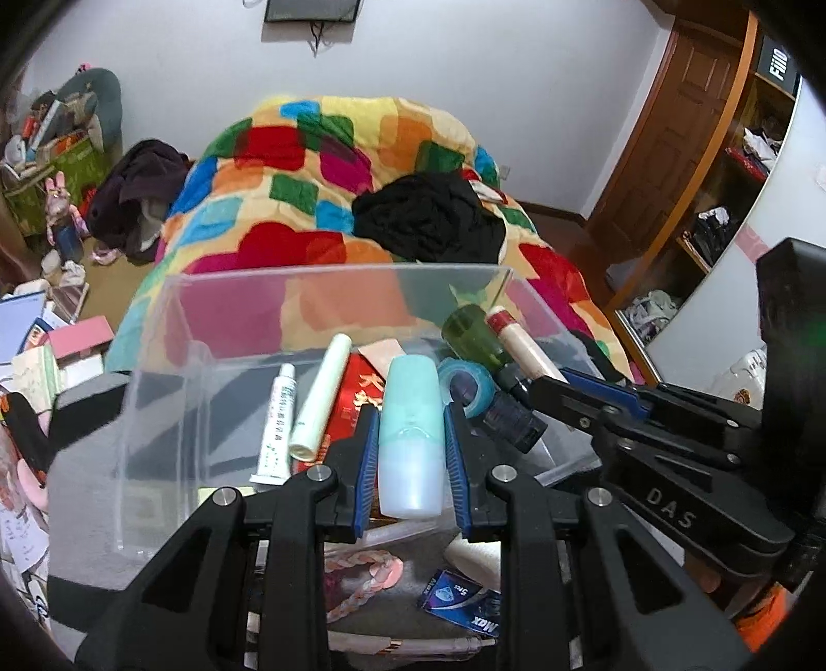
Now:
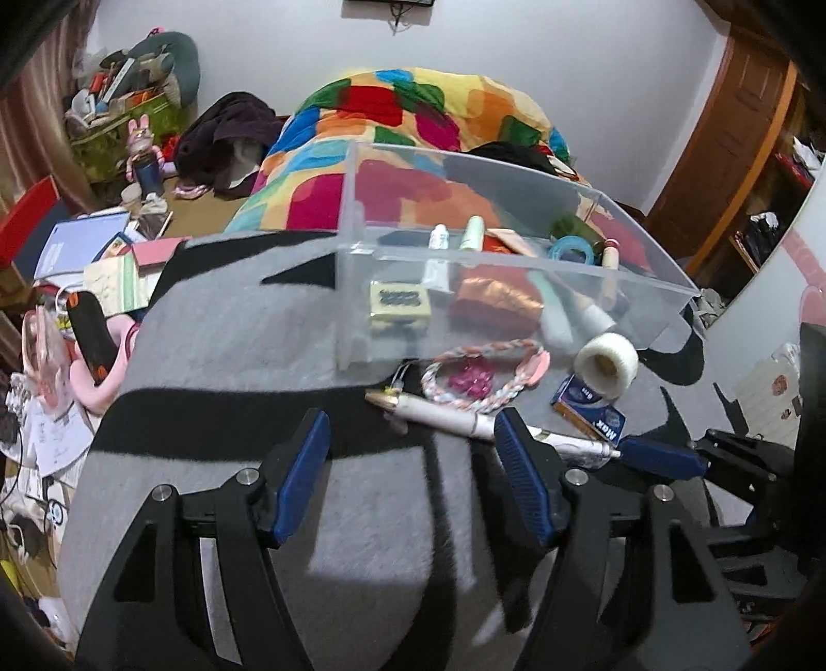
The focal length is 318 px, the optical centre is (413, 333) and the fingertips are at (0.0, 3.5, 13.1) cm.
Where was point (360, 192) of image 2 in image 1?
[199, 329]
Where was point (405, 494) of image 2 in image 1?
out of view
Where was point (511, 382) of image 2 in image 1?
[358, 591]
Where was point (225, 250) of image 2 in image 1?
[90, 410]
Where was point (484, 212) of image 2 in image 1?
[361, 312]
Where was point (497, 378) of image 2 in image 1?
[347, 582]
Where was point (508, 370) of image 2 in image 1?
[359, 575]
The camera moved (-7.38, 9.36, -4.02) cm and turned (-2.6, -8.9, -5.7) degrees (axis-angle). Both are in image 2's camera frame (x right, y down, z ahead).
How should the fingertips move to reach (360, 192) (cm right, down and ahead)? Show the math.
Match in image 1: (199, 329)
Lens distortion: too large to triangulate
Estimated depth ≈ 24.4 cm
Right of the camera ≈ -4.4 cm
Down from the camera ≈ -11.8 cm
Offset = (right, down, depth) − fingertips = (-4.4, -11.8, 24.4) − (0.0, 3.5, 13.1) = (-4.4, -15.3, 11.3) cm
Between the fingers? no
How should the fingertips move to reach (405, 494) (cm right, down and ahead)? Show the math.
Match in image 1: out of view, so can't triangulate
Estimated depth ≈ 12.5 cm
Right of the camera ≈ -0.4 cm
Down from the camera ≈ 7.0 cm
Offset = (right, down, depth) − fingertips = (-0.4, 7.0, 12.5) − (0.0, 3.5, 13.1) = (-0.4, 3.5, -0.6) cm
Between the fingers? no
